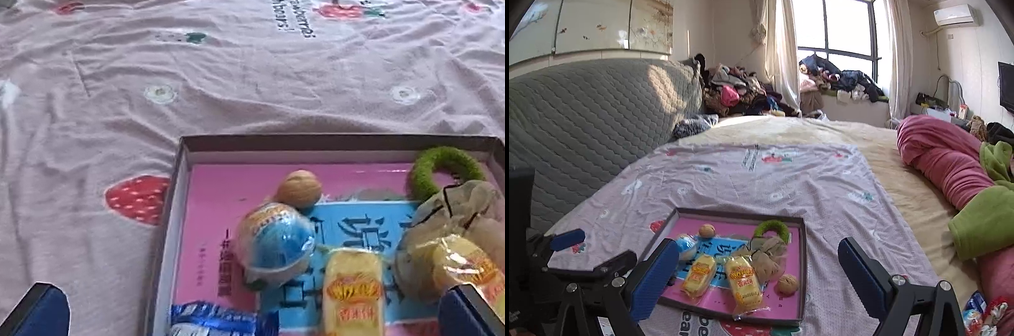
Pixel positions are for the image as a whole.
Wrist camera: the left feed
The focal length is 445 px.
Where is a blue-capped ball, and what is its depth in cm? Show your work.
Position in the image: (276, 245)
Edge pixels: (238, 256), (314, 231)
Apparent size = √((314 − 238)² + (256 − 231)²) = 80 px
True size ≈ 5.2 cm
Distance from the camera = focal length × true size ÷ apparent size = 445 × 5.2 ÷ 80 = 28.9 cm
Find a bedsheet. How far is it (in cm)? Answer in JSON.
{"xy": [265, 70], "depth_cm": 51.1}
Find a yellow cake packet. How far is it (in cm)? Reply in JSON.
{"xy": [353, 308], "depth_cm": 26.1}
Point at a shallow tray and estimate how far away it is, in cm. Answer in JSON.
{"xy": [169, 213], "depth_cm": 33.1}
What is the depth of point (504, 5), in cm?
74.9
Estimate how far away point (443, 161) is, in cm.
38.2
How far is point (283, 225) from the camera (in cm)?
27.9
